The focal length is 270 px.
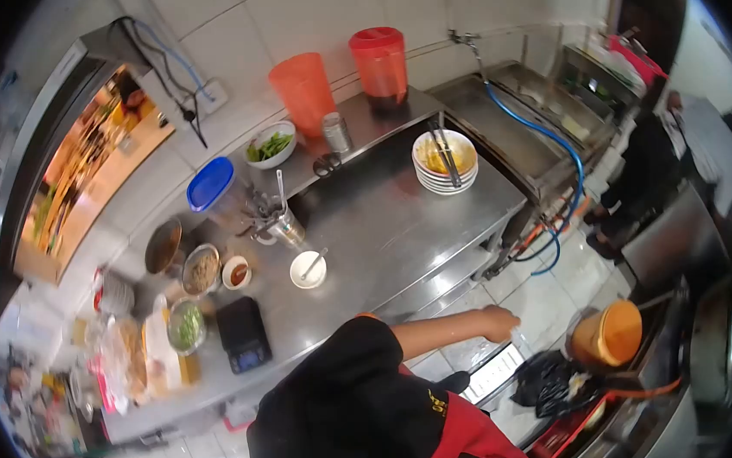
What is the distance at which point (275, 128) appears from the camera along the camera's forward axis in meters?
0.761

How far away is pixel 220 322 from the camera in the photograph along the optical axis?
0.617 metres

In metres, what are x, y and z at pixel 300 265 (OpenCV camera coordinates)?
(-0.161, 0.088, 0.641)

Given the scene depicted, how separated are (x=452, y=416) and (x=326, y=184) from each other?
2.406ft

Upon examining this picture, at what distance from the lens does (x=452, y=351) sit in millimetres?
1215

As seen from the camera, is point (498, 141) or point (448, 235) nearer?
point (448, 235)

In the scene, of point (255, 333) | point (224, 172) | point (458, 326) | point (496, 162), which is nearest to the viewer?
point (458, 326)

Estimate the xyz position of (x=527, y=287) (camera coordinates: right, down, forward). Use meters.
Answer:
(0.917, 0.321, 1.285)

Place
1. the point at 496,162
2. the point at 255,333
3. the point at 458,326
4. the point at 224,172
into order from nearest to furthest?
the point at 458,326, the point at 255,333, the point at 224,172, the point at 496,162

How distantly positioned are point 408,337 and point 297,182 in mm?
532

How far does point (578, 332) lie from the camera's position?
1.100 meters

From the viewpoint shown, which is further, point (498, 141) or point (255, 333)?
point (498, 141)

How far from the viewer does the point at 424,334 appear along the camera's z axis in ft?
1.238

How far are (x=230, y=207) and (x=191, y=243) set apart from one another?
0.212 meters

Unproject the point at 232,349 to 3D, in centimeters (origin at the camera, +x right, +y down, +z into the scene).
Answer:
(-35.2, 30.9, 58.2)

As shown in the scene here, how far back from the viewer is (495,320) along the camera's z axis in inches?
16.65

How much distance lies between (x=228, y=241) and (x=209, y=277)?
0.134 meters

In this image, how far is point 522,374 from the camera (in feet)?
3.355

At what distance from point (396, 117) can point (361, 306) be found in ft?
1.835

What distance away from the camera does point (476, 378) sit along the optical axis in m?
1.149

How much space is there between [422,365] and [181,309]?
1079 mm

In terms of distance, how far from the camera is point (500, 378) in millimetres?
1090
